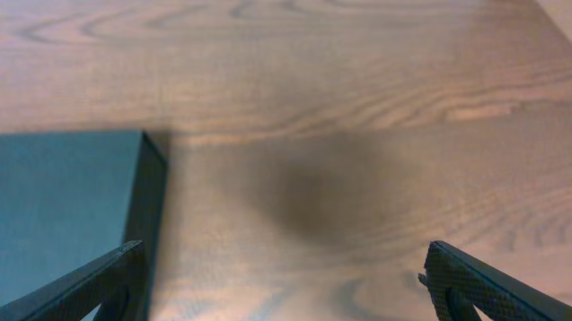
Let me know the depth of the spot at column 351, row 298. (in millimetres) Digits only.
299
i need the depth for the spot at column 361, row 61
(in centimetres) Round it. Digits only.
45
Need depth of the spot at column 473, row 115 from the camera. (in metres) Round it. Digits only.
0.41
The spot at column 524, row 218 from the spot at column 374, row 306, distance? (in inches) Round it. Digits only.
8
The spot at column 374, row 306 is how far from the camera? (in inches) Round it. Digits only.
12
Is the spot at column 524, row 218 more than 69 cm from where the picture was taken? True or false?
False.
